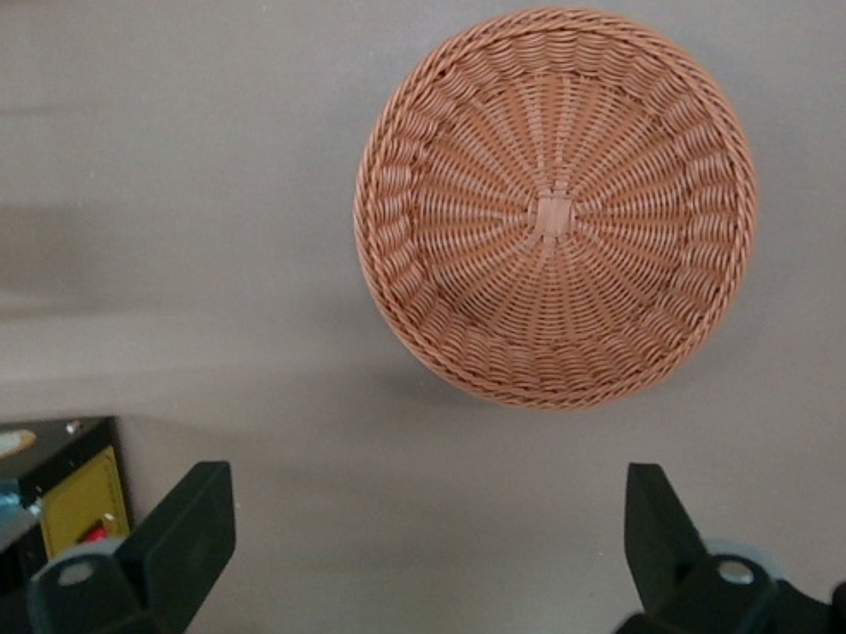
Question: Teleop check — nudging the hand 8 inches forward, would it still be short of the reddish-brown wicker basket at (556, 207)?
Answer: Yes

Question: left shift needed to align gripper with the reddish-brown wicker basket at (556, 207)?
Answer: No

